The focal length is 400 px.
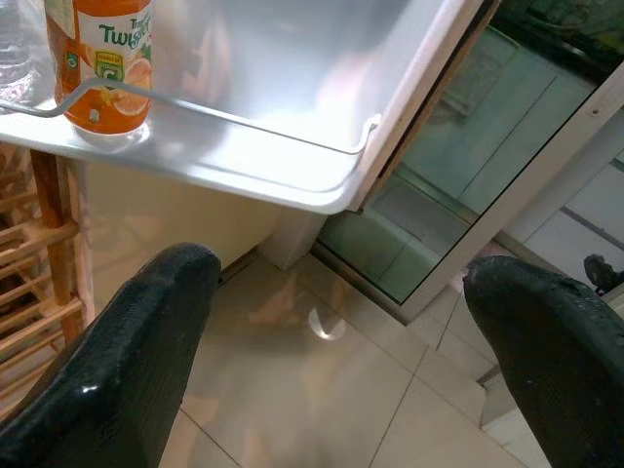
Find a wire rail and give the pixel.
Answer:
(219, 115)

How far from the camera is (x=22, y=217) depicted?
492 mm

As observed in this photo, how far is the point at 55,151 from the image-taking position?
0.862 feet

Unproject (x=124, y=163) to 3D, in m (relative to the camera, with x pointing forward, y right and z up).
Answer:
(0.277, -0.131, 0.046)

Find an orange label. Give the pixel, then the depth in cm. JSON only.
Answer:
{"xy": [108, 58], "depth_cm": 22.1}

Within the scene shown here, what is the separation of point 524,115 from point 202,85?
1.062 metres

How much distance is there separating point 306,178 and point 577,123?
2.325 ft

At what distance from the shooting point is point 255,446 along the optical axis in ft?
2.708

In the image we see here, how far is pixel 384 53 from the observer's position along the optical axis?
0.880 feet

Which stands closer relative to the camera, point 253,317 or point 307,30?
point 307,30

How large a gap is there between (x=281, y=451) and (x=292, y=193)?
0.730m

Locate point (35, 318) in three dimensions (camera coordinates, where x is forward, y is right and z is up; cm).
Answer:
(60.8, -42.6, -13.9)

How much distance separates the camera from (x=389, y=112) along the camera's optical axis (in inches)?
10.78

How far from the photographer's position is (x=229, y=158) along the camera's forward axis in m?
0.295

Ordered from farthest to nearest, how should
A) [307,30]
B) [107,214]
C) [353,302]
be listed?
1. [353,302]
2. [107,214]
3. [307,30]

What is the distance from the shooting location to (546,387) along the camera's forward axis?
74 mm

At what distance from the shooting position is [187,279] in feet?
0.264

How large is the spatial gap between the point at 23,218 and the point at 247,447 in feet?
2.020

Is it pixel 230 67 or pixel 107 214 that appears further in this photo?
pixel 107 214
